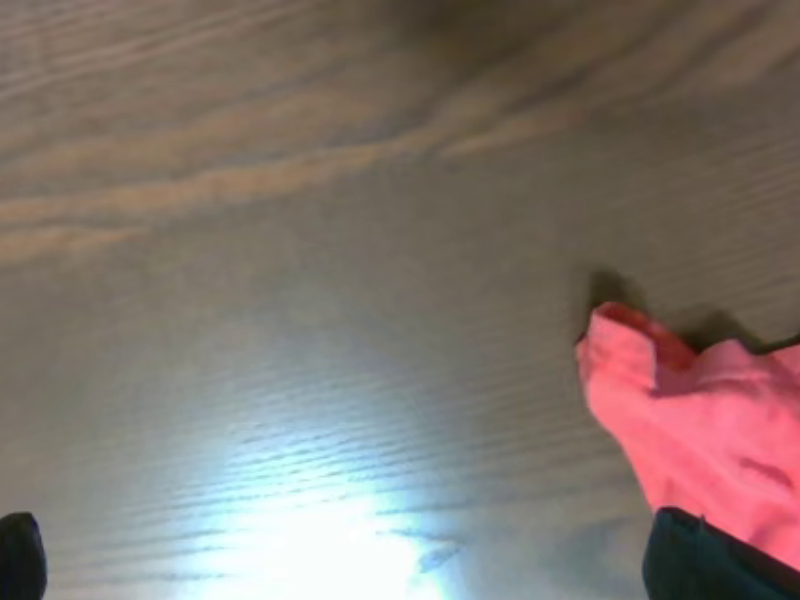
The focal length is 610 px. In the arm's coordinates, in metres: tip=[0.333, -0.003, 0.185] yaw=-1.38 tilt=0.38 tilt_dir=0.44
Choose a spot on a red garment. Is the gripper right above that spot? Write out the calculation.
Red garment: pixel (787, 442)
Where the gripper would land: (382, 386)
Offset right in the picture ≈ 0.162 m
Offset up in the picture ≈ -0.015 m
Picture right, in the arm's axes = (cos(yaw), sin(yaw)) = (cos(-1.38), sin(-1.38)) = (0.190, -0.982)
Picture up, in the arm's axes = (-sin(yaw), cos(yaw)) = (0.982, 0.190)
Move = offset right · picture right + offset up · picture up = 0.162 · (0.190, -0.982) + (-0.015) · (0.982, 0.190) = (0.016, -0.162) m
Target = tip + move = (0.333, -0.003) + (0.016, -0.162) = (0.349, -0.165) m
Length of the move = √(0.016² + (-0.162)²) = 0.163 m
Lined up (within 0.02 m)? 0.163 ≥ 0.02, so no
